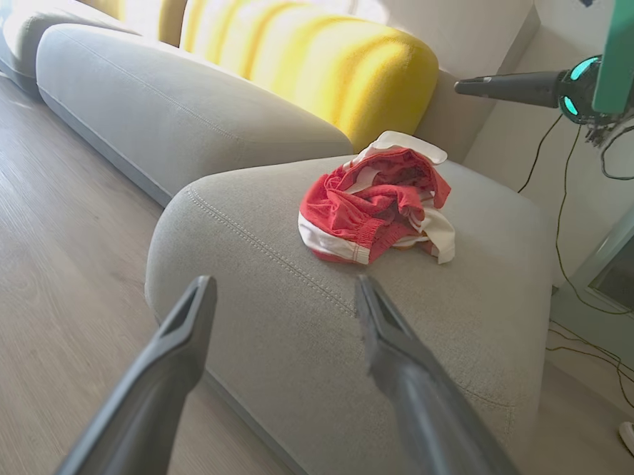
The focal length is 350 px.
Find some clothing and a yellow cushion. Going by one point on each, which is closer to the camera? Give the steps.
Clothing: pixel (370, 206), depth ~ 41.9 cm
Yellow cushion: pixel (348, 67), depth ~ 108.7 cm
Compare the depths: 41.9 < 108.7
Closer to the camera: clothing
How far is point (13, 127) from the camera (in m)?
1.163
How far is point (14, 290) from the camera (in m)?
0.635
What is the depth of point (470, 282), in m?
0.445
